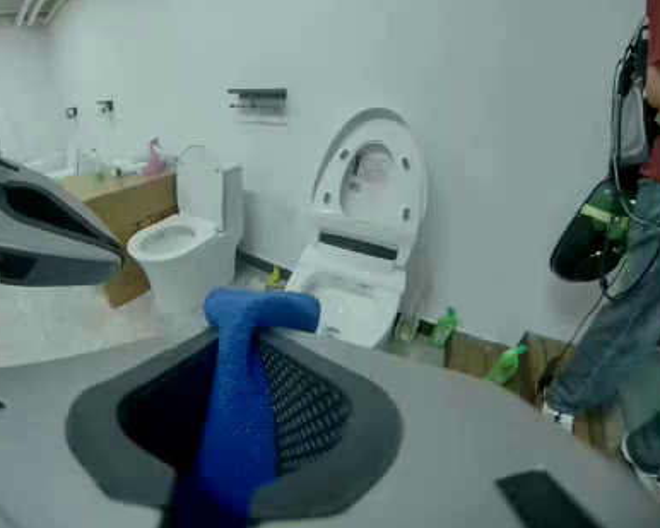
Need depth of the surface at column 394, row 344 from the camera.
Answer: 1347 mm
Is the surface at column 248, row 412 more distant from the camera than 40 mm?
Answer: yes
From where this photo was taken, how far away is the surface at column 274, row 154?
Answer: 1229 mm
